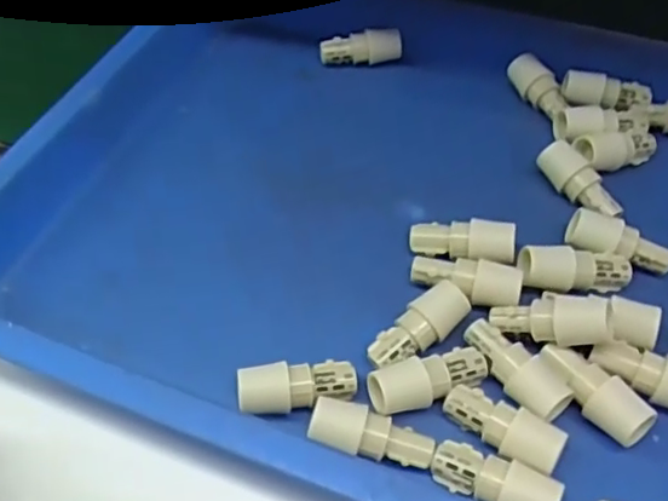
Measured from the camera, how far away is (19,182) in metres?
0.374

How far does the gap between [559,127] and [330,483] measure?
0.864ft

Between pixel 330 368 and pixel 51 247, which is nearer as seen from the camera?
pixel 330 368

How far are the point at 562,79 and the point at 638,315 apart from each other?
0.187 m

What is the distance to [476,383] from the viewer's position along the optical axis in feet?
1.069

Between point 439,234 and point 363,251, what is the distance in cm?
4.9

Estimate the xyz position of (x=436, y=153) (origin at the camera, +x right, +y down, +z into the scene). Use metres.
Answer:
(0.062, -0.059, 0.428)

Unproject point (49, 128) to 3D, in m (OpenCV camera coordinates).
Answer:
(-0.160, -0.068, 0.397)

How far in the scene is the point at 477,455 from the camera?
30.1cm

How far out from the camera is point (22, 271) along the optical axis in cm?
35.4

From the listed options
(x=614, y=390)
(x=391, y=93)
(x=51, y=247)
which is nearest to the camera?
(x=614, y=390)

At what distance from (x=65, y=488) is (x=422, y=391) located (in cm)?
17.0

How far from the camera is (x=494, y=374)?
1.073ft

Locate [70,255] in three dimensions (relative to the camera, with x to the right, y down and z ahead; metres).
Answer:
(-0.138, 0.003, 0.371)

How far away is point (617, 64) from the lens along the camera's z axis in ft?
1.486

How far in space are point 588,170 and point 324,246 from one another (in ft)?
0.501

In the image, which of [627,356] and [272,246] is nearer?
[627,356]

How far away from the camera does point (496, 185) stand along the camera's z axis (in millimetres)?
409

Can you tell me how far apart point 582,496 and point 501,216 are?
15.5cm

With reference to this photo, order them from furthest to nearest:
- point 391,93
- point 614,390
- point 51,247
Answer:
point 391,93 → point 51,247 → point 614,390

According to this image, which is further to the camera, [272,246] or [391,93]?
[391,93]

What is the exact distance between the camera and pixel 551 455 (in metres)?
0.296

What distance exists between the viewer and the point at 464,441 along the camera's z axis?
1.028 feet
